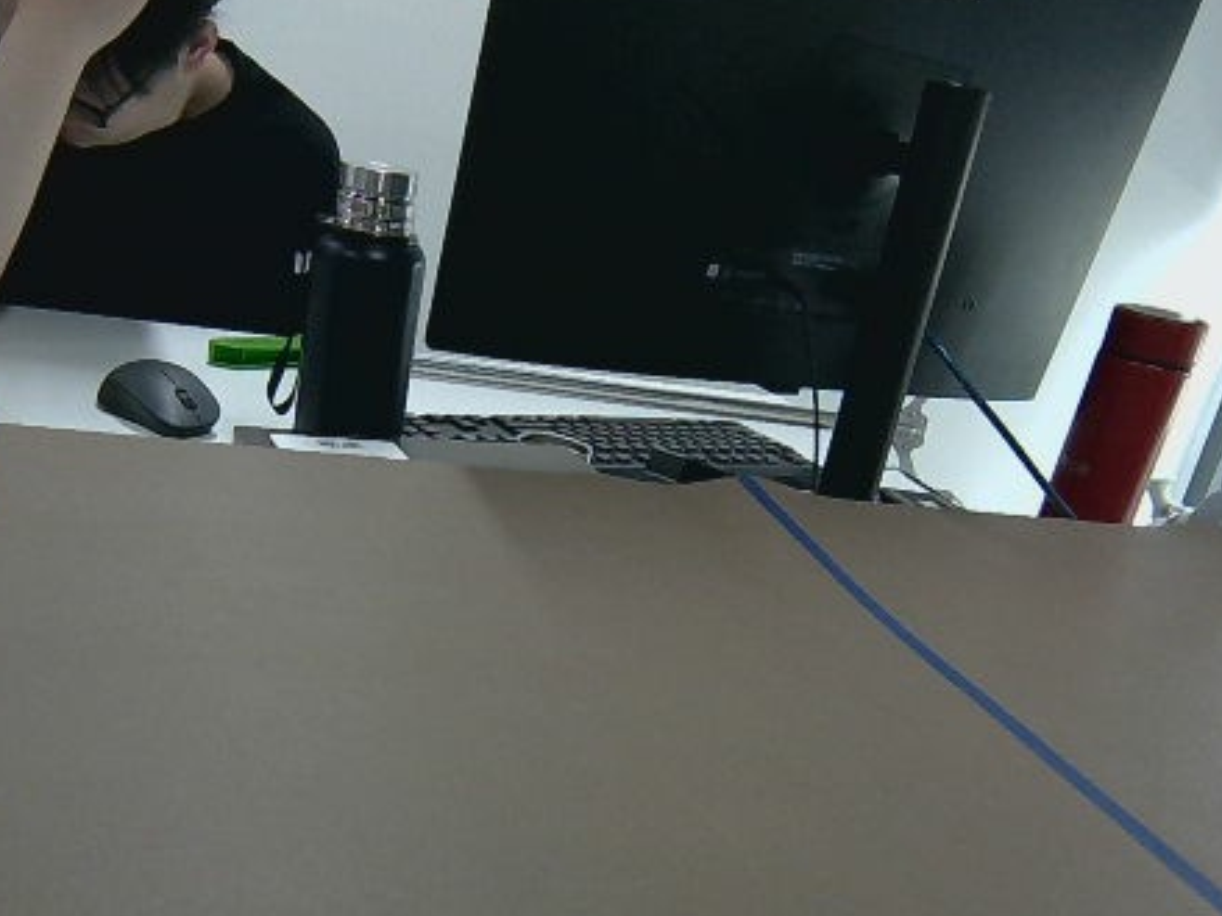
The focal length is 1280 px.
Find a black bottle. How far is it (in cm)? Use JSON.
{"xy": [366, 274], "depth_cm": 77.1}
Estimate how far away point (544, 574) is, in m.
0.556
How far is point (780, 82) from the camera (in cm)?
76.1
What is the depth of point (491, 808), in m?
0.381
